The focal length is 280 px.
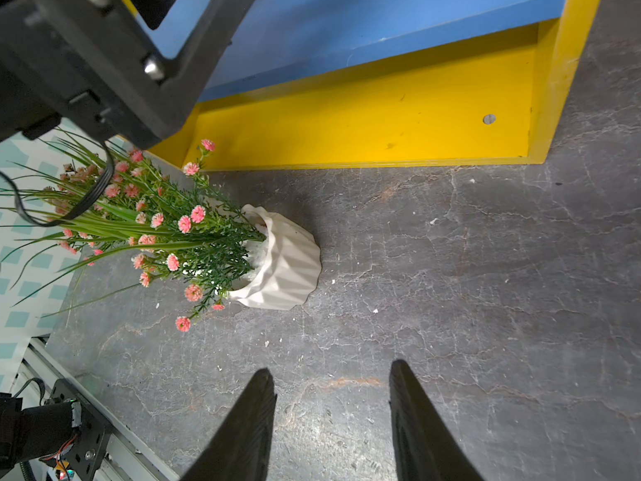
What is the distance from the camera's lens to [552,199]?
216mm

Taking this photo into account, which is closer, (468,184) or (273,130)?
(468,184)

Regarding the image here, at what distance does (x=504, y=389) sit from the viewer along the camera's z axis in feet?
0.666

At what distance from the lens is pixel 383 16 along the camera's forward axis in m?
0.160

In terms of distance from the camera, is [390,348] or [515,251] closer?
[515,251]

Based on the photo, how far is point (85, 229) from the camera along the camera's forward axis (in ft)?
0.788

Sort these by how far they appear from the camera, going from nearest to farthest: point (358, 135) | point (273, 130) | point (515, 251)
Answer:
point (515, 251) → point (358, 135) → point (273, 130)

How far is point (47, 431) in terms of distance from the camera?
15.66 inches

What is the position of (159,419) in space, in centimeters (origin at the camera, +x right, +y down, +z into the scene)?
(-20.8, 21.5, 37.1)

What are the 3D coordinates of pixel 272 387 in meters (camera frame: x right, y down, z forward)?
(-0.015, 0.043, 0.089)

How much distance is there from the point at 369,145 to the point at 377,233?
3.63 inches

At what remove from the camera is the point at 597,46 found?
0.225 metres

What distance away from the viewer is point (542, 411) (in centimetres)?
19.0

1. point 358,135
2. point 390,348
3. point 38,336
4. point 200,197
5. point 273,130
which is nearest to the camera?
point 200,197

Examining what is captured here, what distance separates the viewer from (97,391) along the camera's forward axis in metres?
0.457

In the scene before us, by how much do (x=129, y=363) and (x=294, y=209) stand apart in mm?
345

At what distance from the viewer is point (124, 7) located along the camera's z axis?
9.5cm

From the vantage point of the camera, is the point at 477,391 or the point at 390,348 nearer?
the point at 477,391

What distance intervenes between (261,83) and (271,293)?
16.5 centimetres

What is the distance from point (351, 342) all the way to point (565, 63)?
0.783 feet

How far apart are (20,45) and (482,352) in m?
0.291

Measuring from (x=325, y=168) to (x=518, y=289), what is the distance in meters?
0.225

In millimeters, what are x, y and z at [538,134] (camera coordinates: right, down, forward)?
(156, -71, 194)
